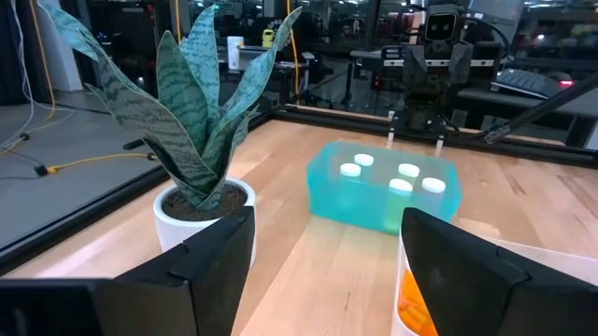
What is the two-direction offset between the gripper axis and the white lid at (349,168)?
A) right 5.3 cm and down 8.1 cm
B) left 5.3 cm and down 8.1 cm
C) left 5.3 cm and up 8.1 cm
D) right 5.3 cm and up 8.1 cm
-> A
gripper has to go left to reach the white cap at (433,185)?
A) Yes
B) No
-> B
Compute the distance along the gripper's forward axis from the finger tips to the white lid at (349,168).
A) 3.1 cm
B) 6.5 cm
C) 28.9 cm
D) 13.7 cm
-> C
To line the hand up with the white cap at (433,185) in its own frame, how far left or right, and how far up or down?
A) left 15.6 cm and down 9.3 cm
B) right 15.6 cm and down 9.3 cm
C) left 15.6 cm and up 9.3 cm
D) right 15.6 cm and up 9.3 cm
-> B
